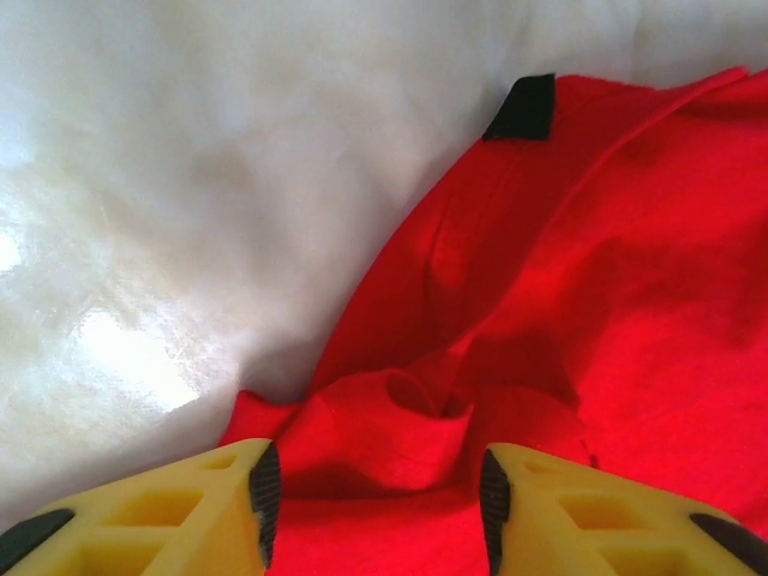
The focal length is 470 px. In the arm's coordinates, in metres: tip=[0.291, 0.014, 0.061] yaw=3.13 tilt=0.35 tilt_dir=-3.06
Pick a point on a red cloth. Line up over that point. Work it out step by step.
Red cloth: pixel (567, 305)
Spot straight below the gripper: (340, 384)
Gap right in the picture ~ 0.076 m
Gap up in the picture ~ 0.006 m
Picture right, in the arm's axes = (cos(yaw), sin(yaw)) = (cos(3.13), sin(3.13)) = (-1.000, 0.012)
Picture up, in the arm's axes = (-sin(yaw), cos(yaw)) = (-0.012, -1.000)
Move = gap right * picture right + gap up * picture up = 0.076 * (-1.000, 0.012) + 0.006 * (-0.012, -1.000) = (-0.076, -0.005) m
New position = tip + move = (0.291, 0.014) + (-0.076, -0.005) = (0.215, 0.009) m
Distance to move = sqrt((-0.076)**2 + (-0.005)**2) = 0.076 m
Lined up to begin with (within 0.02 m)? 0.076 >= 0.02, so no
